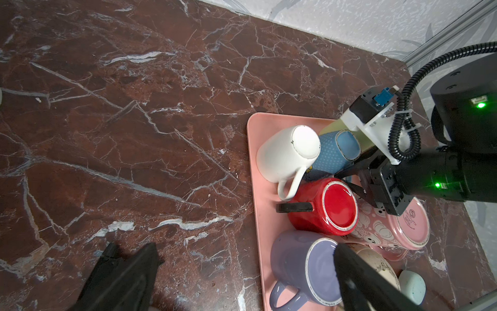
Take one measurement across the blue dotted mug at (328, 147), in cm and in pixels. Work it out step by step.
Physical span ~ 6.5 cm
Edge pixels: (324, 134), (336, 172)
Span in the image = sqrt((336 - 324)**2 + (172 - 134)**2) = 40 px
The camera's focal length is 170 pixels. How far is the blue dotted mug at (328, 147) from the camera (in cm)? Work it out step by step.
Depth = focal length * physical span / span in the image = 170 * 6.5 / 40 = 27.6 cm
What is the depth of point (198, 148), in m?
0.314
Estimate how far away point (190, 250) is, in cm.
26.4
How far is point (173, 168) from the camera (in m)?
0.291
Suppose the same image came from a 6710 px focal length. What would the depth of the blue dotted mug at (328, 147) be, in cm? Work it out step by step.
Depth = focal length * physical span / span in the image = 6710 * 6.5 / 40 = 1090.4 cm
